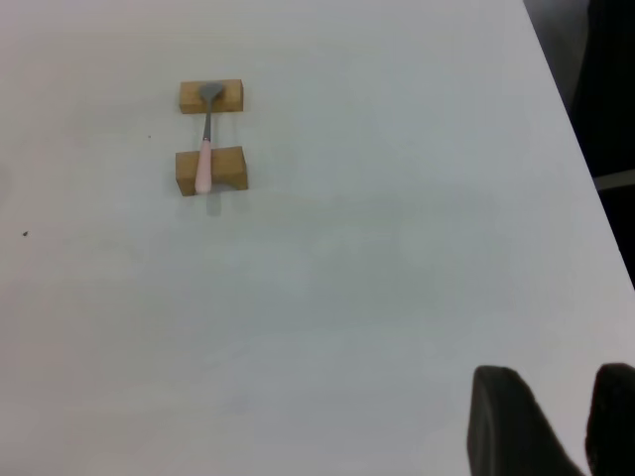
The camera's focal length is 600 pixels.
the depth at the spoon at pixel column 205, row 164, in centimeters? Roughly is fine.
Its depth is about 52 cm.
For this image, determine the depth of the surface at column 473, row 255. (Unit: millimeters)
It's about 521 mm away.
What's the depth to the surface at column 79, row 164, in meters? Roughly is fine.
Maybe 0.57 m.
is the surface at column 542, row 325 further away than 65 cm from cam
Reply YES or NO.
NO.
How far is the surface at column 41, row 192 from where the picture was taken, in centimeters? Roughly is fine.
Roughly 56 cm from the viewpoint.
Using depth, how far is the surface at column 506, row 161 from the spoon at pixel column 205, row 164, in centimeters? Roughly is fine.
It's about 28 cm.
